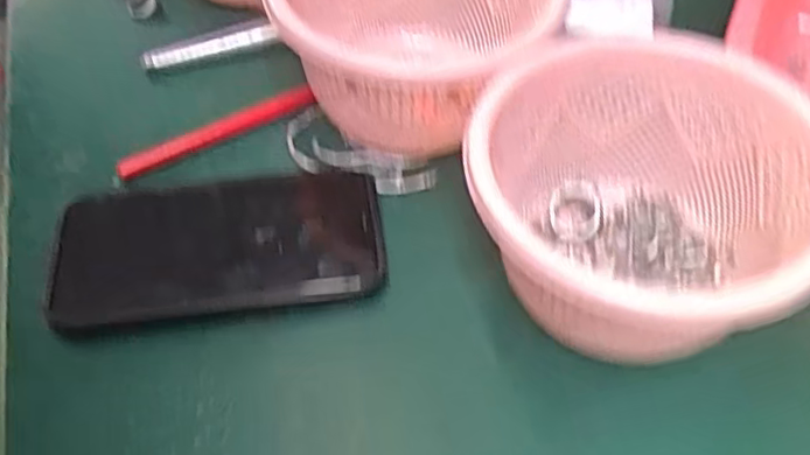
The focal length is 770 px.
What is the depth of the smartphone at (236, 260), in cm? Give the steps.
Edge pixels: (50, 269), (382, 230)
True size across the view ≈ 16.5 cm
Apparent size = √((382 - 50)² + (269 - 230)²) = 334 px
Distance = focal length × true size / apparent size = 770 × 16.5 / 334 = 38.0 cm
